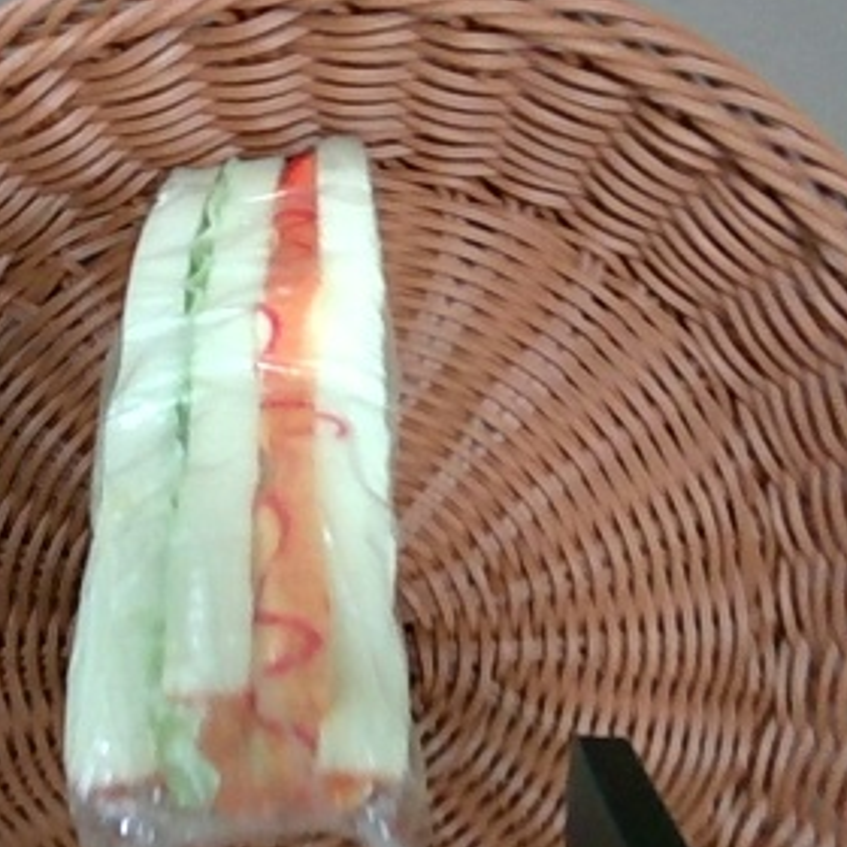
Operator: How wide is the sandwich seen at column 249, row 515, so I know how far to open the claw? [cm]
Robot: About 4.9 centimetres.
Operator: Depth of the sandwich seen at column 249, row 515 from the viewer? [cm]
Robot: About 18.5 centimetres.
